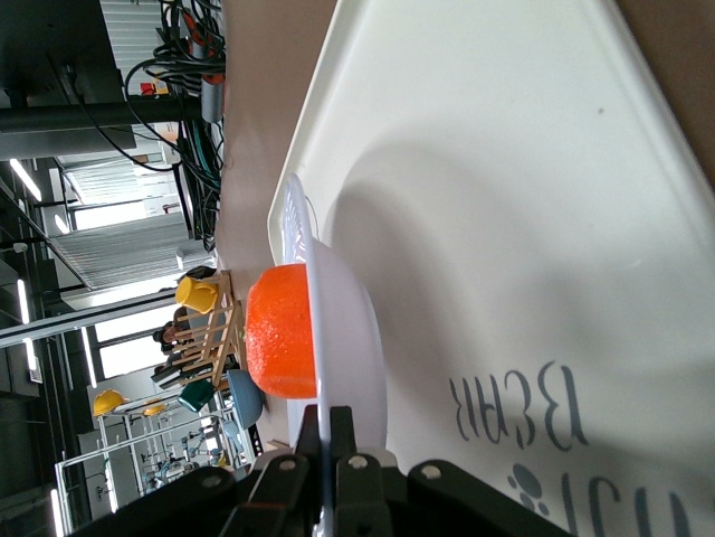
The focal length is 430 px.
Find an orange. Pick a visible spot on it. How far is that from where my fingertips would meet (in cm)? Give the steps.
Where the fingertips would meet: at (331, 427), depth: about 16.4 cm
Orange: at (279, 335), depth: about 21.0 cm
Ahead = object depth - fingertip depth = 21.0 - 16.4 = 4.6 cm
Right of the fingertips: about -2.8 cm
Down from the fingertips: about -2.8 cm
Total distance = sqrt(ahead^2 + right^2 + down^2) = sqrt(4.6^2 + (-2.8)^2 + (-2.8)^2) = 6.1 cm
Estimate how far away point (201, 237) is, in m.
1.120
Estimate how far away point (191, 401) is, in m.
1.036
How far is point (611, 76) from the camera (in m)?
0.106
